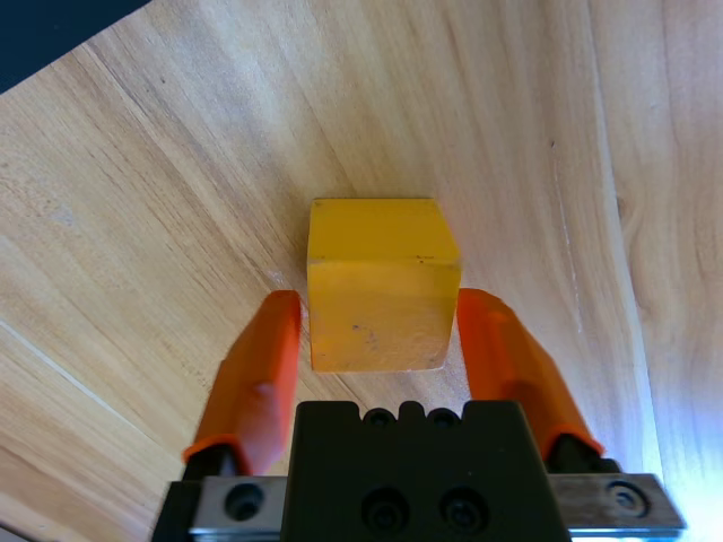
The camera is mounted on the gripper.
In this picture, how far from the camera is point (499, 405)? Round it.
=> 8 cm
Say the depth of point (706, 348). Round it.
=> 19 cm
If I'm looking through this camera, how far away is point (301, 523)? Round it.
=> 6 cm
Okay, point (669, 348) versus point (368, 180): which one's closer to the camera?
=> point (368, 180)
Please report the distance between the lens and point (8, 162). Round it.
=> 13 cm
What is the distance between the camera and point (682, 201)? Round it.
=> 15 cm
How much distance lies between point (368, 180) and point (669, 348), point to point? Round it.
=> 15 cm
